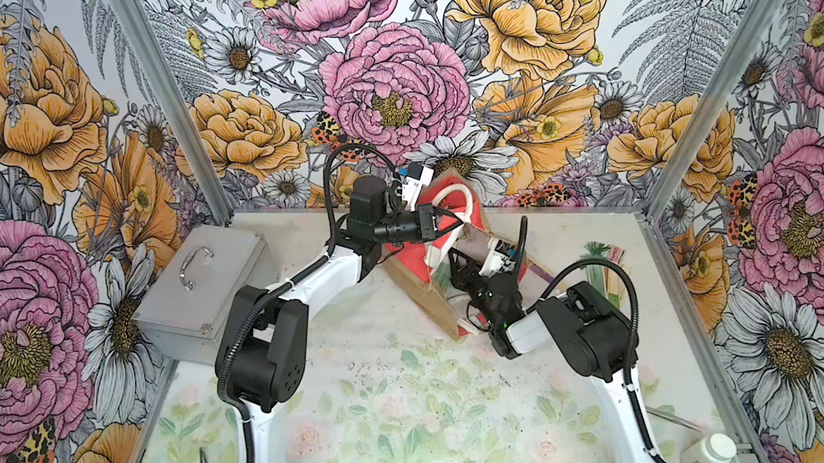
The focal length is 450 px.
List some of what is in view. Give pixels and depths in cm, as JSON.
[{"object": "grey metal box with handle", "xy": [221, 263], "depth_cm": 92.4}]
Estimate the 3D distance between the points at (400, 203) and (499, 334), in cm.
31.9
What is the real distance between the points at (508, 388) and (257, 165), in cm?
81.9
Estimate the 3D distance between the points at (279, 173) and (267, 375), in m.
0.757
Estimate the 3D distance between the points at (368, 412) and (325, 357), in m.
0.157
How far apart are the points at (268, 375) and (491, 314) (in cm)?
47.8
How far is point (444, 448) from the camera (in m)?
0.839
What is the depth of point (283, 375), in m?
0.536
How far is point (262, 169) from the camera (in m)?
1.169
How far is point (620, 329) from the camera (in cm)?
63.4
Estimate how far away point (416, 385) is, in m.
0.917
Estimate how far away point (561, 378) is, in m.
0.927
